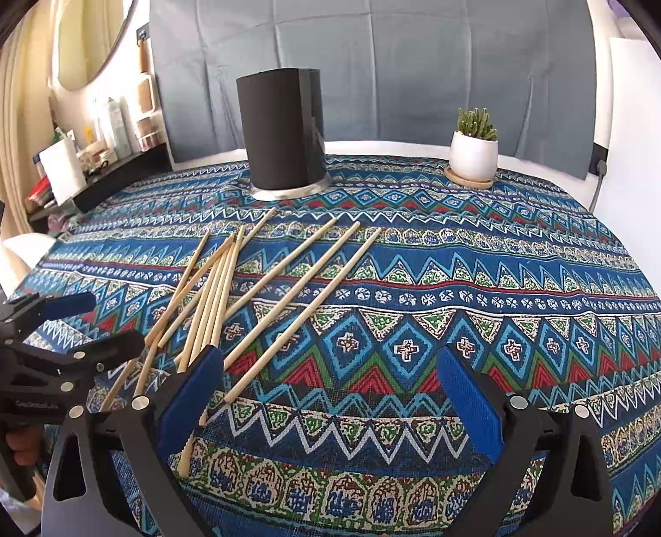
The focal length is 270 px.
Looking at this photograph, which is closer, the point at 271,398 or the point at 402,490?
the point at 402,490

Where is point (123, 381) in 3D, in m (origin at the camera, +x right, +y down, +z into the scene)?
(-0.138, 0.075, 0.125)

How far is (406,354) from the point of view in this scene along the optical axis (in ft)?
0.469

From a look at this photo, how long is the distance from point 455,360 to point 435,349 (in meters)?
0.049

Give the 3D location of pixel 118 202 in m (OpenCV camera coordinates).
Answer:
(-0.465, -0.147, 0.434)

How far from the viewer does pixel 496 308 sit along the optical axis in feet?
0.534

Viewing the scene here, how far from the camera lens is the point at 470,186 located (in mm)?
338

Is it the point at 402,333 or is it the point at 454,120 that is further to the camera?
the point at 454,120

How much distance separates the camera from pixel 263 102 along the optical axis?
0.819 feet

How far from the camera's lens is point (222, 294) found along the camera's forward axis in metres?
0.181

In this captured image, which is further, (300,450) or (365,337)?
(365,337)

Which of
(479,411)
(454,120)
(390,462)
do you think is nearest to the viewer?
(479,411)

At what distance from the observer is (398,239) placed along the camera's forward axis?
236 mm

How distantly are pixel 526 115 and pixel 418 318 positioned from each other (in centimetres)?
59.2

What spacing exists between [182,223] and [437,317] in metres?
0.306

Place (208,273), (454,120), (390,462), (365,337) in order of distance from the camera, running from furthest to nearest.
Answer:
(454,120), (208,273), (365,337), (390,462)

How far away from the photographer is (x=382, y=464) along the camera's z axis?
0.094 m

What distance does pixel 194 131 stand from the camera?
0.576 metres

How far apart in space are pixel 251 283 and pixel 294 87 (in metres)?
0.218

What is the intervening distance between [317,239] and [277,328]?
10.3 cm

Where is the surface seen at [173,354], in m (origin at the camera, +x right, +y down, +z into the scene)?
(-0.103, 0.056, 0.146)

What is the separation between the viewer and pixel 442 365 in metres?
0.105

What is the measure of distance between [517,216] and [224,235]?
1.138 ft
